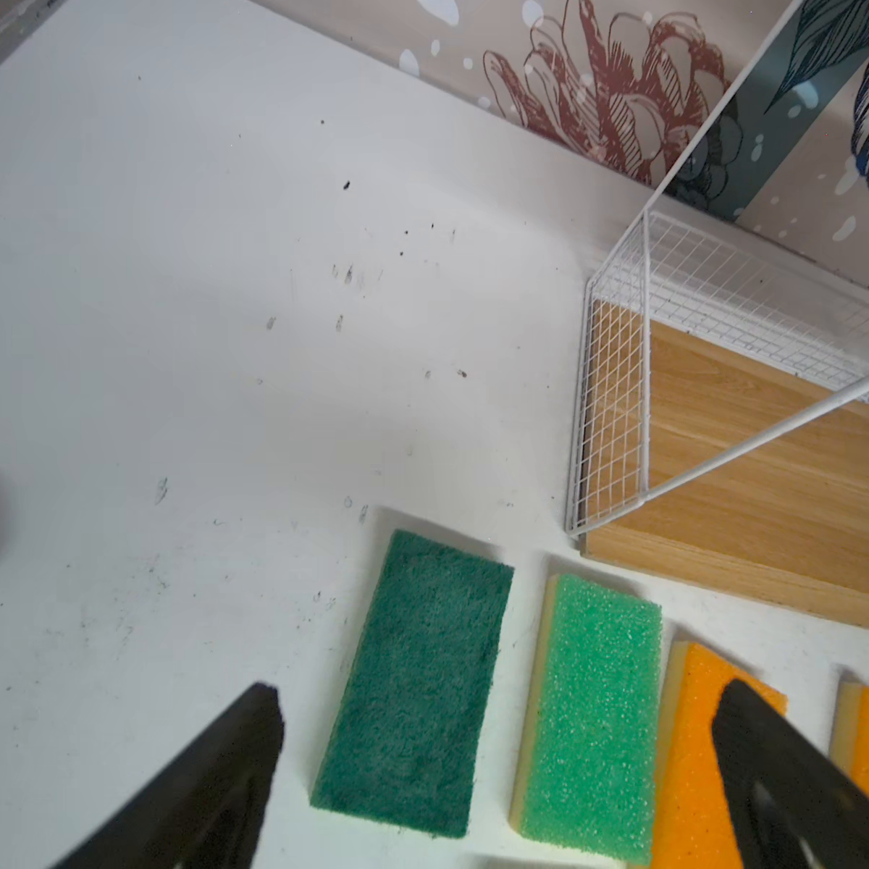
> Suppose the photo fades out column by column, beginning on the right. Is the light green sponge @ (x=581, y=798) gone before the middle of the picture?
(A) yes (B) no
(A) yes
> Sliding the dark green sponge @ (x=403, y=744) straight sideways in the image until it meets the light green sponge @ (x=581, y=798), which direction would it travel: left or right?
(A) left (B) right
(B) right
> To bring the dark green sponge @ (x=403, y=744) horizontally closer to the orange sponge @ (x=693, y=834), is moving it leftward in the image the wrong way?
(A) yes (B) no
(A) yes
